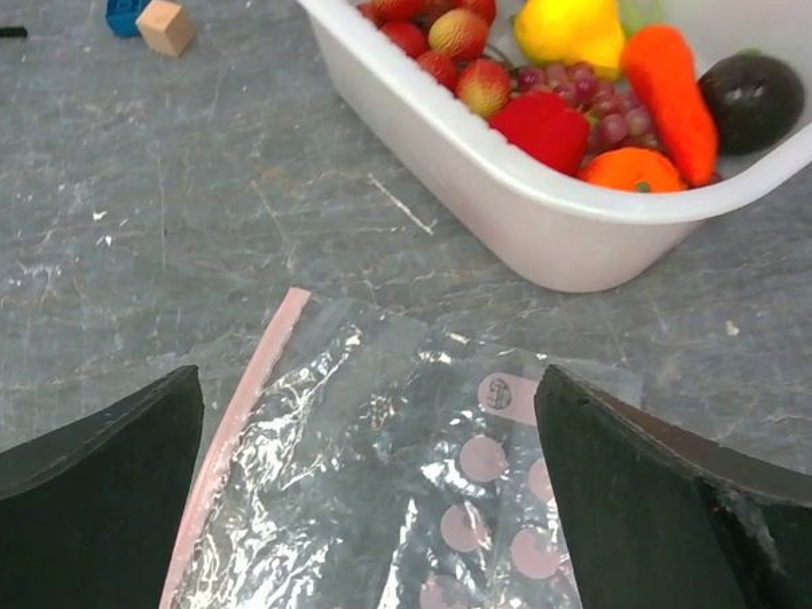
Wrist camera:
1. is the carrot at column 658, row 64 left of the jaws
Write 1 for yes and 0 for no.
0
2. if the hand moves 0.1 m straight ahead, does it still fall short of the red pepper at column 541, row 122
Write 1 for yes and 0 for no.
1
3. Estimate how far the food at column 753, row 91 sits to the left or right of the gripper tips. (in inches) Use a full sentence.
In the left-right direction, the food at column 753, row 91 is displaced from the claw by 9 in to the right.
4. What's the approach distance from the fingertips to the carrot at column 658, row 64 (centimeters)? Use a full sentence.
The axial distance from the jaws to the carrot at column 658, row 64 is 28 cm.
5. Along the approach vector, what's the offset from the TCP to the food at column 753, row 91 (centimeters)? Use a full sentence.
Looking down the gripper's axis, the fingertips are behind the food at column 753, row 91 by 25 cm.
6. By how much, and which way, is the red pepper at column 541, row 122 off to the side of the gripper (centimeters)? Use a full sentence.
The left/right gap between the gripper fingers and the red pepper at column 541, row 122 measures 10 cm to the right.
